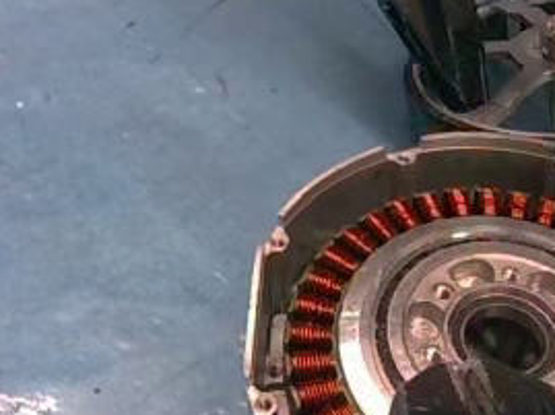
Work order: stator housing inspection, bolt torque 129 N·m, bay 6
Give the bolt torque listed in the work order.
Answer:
129 N·m
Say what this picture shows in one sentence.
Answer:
An open round metal motor housing with a ring of copper windings sits on a blue surface, with a dark object and a spoked metal part near the top right.
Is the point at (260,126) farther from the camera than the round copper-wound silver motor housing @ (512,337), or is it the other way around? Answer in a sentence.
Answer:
I'd go with the point at (260,126).
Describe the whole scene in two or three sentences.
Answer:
A round metal housing with a ring of copper coils and a central hub fills the lower right of the view. It rests on a scuffed blue surface that is mostly empty on the left. A dark object and a grey spoked metal part are at the top right, and a dark shape pokes in at the bottom edge.
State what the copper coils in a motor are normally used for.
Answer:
They carry electric current to create a magnetic field that turns the motor.
